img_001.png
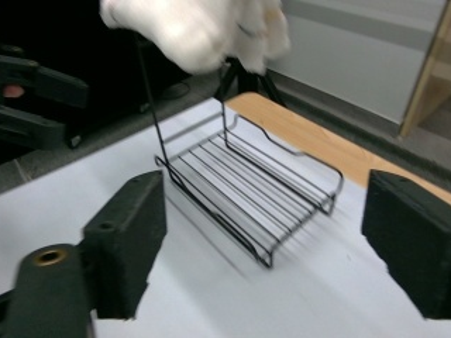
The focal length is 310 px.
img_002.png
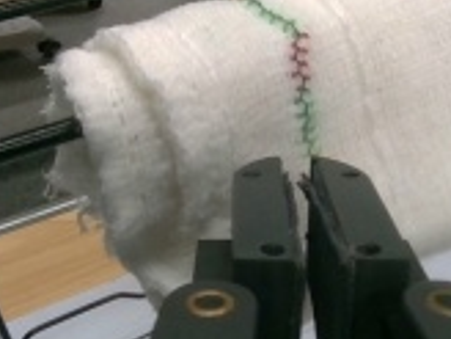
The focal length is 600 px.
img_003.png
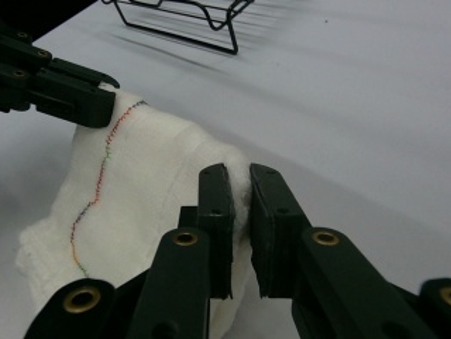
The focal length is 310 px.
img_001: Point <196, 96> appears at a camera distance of 1842 mm.
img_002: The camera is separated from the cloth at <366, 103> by 123 mm.
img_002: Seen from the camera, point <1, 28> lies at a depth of 1702 mm.
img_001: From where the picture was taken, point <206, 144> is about 497 mm away.
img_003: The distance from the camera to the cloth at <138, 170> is 160 mm.
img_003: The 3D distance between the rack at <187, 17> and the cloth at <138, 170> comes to 278 mm.
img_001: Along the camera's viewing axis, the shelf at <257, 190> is 415 mm out.
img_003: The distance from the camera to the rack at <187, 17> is 368 mm.
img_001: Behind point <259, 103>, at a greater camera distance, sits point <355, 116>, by 915 mm.
